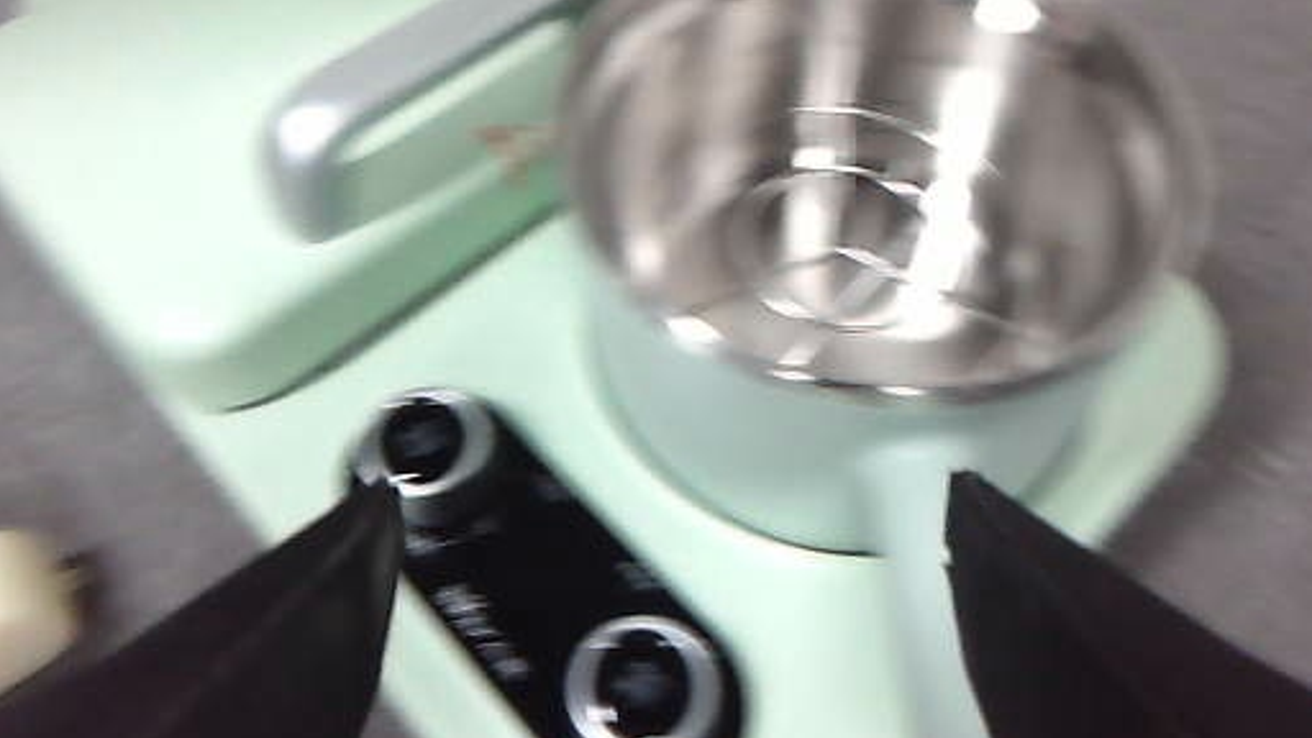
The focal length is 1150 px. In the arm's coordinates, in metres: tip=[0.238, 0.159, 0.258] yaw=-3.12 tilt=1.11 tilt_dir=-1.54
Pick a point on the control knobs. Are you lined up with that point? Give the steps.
Control knobs: pixel (647, 682)
Where the gripper would land if lowered vertically: below the image
Gap right in the image: about -0.009 m
Gap up in the image: about 0.042 m
Image right, in the arm's axes = (cos(yaw), sin(yaw)) = (cos(-3.12), sin(-3.12)) = (-1.000, -0.022)
Image up, in the arm's axes = (-sin(yaw), cos(yaw)) = (0.022, -1.000)
Move = gap right * image right + gap up * image up = -0.009 * (-1.000, -0.022) + 0.042 * (0.022, -1.000) = (0.010, -0.042) m
New position = tip + move = (0.238, 0.159) + (0.010, -0.042) = (0.248, 0.117) m
Distance to move = sqrt(0.010^2 + (-0.042)^2) = 0.043 m
Lined up (within 0.02 m)? 0.043 >= 0.02, so no
